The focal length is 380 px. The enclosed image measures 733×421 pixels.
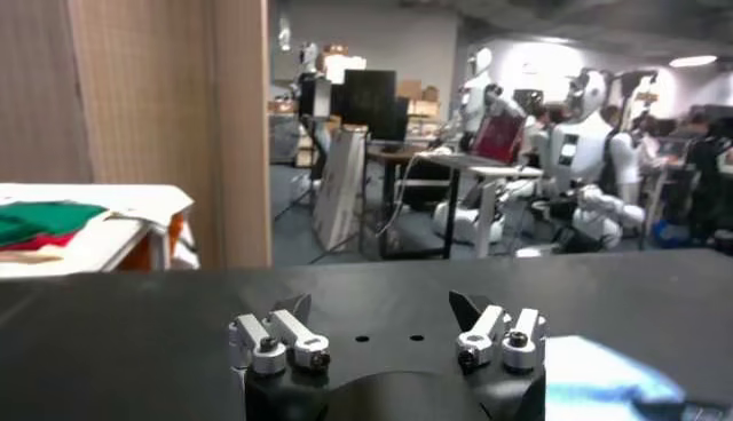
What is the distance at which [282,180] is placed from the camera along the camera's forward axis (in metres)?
4.972

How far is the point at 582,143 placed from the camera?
185.9 cm

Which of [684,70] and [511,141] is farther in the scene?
[684,70]

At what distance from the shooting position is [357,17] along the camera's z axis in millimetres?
6497

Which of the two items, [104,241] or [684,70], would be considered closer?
[104,241]

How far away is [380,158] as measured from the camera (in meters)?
2.310

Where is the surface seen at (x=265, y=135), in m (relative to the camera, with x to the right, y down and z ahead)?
(-0.367, -0.276, 1.355)

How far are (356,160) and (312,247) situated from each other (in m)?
0.785

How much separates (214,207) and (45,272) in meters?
1.378

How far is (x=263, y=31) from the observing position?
4.059ft

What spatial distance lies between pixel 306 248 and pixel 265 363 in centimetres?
271.0

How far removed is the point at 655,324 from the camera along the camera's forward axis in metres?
0.486

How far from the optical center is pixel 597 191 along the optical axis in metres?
1.585

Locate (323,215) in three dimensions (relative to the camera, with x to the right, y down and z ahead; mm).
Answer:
(-340, 28, 2952)

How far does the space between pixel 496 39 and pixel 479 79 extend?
422.9 centimetres

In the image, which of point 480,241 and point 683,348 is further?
point 480,241

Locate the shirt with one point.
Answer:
[601,374]

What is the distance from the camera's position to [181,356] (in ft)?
1.215
